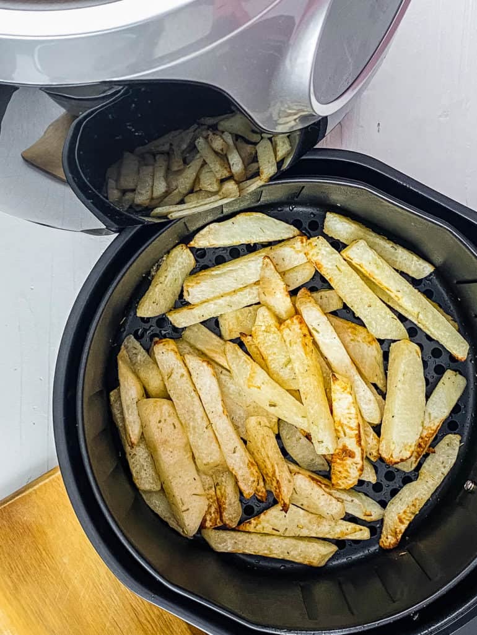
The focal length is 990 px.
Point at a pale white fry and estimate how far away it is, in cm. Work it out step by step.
Location: (227, 302)
Endpoints: (171, 321), (306, 273)
Size in pixels = √((306 − 171)² + (321 − 273)²) = 143 px
Actual size ≈ 7.2 cm
Distance from the camera = focal length × actual size / size in pixels = 990 × 7.2 / 143 = 49.8 cm
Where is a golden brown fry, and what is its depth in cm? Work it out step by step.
Location: (225, 427)
Endpoints: (191, 355), (253, 493)
Size in pixels = √((253 − 191)² + (493 − 355)²) = 151 px
Actual size ≈ 7.5 cm
Distance from the camera = focal length × actual size / size in pixels = 990 × 7.5 / 151 = 49.2 cm
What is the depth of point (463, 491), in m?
0.52
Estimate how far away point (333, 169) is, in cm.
48.7
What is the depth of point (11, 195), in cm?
39.8
